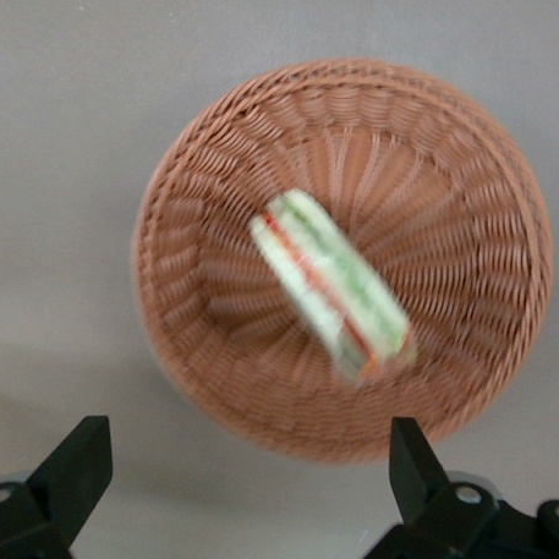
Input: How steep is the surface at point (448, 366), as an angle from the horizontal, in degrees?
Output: about 54 deg
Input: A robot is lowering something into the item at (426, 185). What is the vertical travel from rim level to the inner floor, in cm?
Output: about 4.7 cm
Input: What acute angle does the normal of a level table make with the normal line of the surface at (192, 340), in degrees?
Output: about 64 deg
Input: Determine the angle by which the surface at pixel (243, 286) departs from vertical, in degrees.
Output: about 81 deg
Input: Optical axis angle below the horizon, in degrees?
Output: about 72 deg
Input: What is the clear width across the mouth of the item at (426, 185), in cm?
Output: about 27.4 cm
